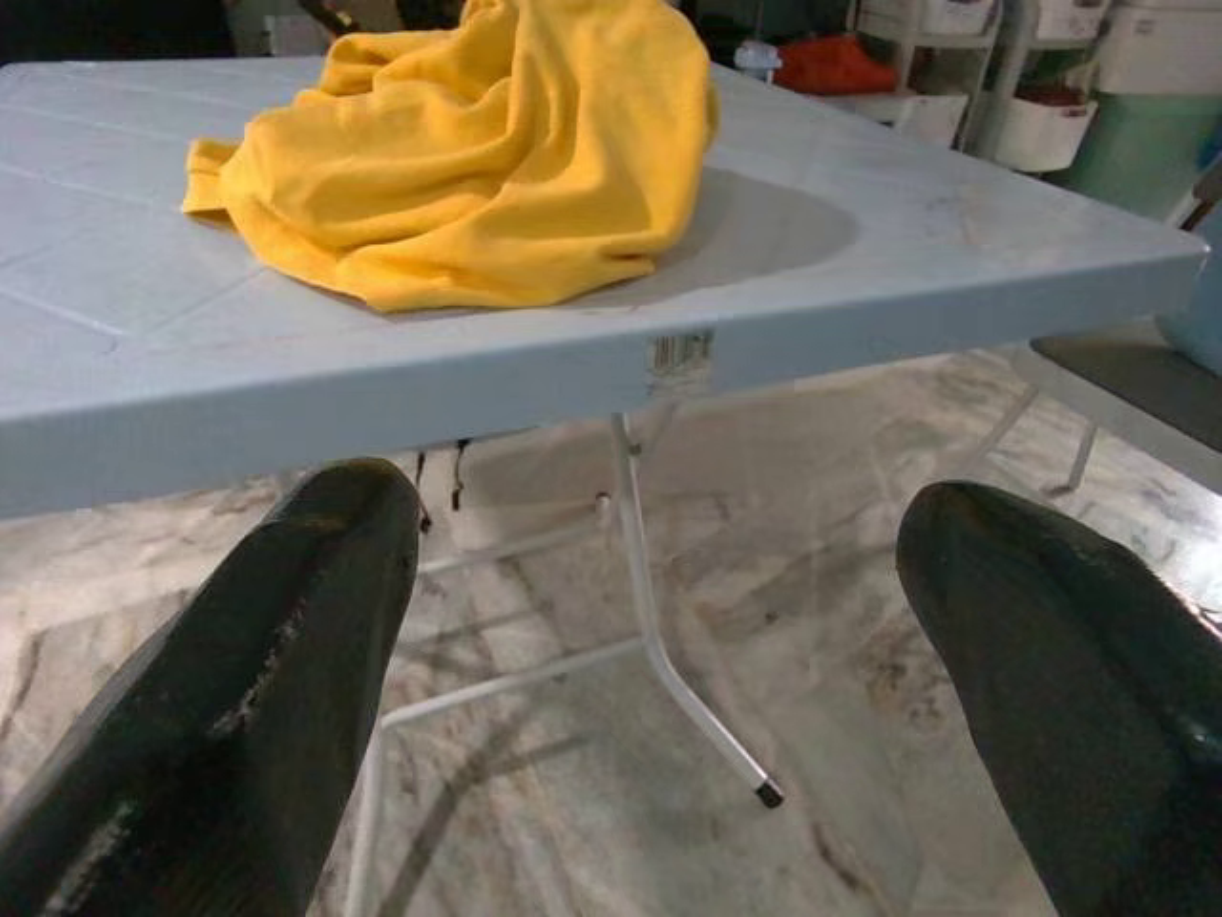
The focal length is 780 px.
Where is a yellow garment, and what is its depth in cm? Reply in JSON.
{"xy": [503, 161], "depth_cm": 35.7}
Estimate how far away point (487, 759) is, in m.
1.015
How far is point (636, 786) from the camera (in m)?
0.990
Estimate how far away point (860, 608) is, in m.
1.242
